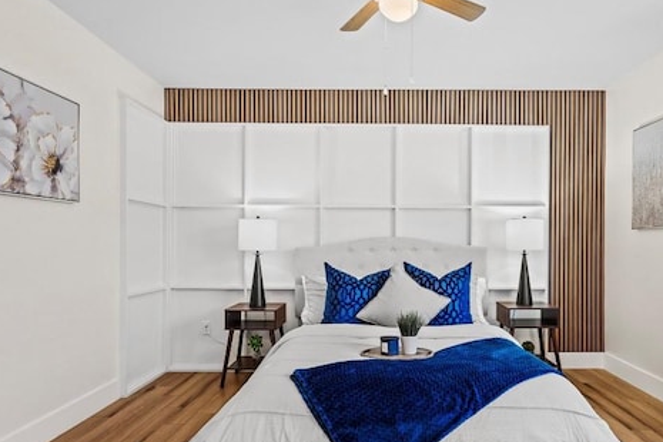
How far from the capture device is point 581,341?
460 cm

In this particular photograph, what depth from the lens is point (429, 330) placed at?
140 inches

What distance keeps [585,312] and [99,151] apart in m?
4.24

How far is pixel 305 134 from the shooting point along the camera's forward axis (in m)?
4.89

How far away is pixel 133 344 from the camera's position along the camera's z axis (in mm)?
4298

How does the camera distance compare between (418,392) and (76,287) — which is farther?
(76,287)

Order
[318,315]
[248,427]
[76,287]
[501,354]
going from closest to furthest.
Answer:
[248,427] < [501,354] < [76,287] < [318,315]

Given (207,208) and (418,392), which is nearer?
(418,392)

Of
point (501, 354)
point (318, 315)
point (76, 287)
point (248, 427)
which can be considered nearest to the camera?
point (248, 427)

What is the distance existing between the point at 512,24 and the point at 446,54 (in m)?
0.63

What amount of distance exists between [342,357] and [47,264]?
186 cm

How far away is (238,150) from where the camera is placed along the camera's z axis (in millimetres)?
4946

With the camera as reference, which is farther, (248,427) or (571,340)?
(571,340)

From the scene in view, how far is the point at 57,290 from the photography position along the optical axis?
3389mm

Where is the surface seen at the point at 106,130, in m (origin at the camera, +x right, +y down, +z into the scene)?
(-1.62, -0.65, 4.02)

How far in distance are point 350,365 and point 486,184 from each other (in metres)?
2.72

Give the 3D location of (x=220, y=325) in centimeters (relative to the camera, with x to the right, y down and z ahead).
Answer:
(-100, 96, 488)

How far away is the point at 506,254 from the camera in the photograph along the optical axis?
466cm

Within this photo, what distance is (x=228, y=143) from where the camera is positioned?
4.95 m

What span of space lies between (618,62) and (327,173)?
256 centimetres

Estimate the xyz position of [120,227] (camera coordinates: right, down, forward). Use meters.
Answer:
(-1.58, 0.05, 4.16)

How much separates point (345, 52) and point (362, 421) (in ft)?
8.88

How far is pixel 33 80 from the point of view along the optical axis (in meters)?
3.23
